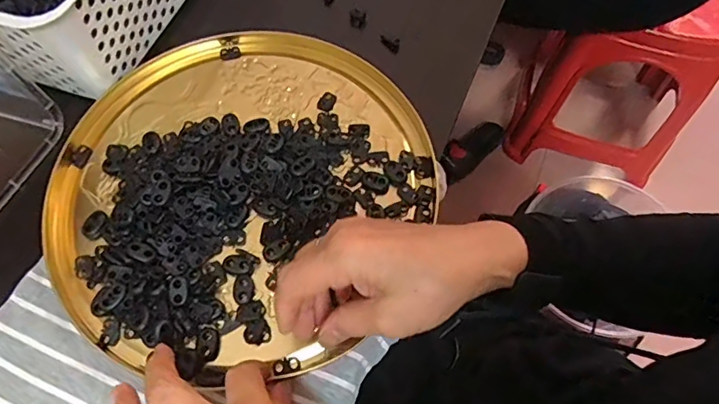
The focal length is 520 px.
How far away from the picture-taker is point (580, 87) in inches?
56.18

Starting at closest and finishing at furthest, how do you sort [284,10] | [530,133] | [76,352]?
[76,352], [284,10], [530,133]

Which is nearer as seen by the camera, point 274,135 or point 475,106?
point 274,135

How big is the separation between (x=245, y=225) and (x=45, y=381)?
17.0 centimetres

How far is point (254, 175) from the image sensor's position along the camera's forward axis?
396 millimetres

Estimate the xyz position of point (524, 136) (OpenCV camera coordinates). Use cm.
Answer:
(39.3, -15.6, 124.3)

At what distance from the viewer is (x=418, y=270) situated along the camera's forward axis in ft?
0.929

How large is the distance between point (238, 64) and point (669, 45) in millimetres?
804

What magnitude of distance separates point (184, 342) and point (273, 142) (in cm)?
16.5

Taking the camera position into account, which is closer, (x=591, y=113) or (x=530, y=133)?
(x=530, y=133)

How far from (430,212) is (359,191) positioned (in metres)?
0.057

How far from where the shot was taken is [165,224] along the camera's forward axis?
376 millimetres

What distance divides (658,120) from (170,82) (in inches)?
49.31

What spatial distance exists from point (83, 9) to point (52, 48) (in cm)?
4.4

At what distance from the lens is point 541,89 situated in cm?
113.5

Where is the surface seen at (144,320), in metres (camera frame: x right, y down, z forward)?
(-0.146, 0.081, 0.349)

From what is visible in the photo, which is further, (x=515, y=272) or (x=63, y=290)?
(x=63, y=290)

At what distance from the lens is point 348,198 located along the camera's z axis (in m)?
0.395

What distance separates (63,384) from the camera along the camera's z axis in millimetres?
347

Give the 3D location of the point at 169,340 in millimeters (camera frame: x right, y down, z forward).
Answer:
(-127, 92, 343)

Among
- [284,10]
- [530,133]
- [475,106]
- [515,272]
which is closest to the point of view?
[515,272]

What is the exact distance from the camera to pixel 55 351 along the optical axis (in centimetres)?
35.8

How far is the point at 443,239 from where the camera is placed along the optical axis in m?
0.299
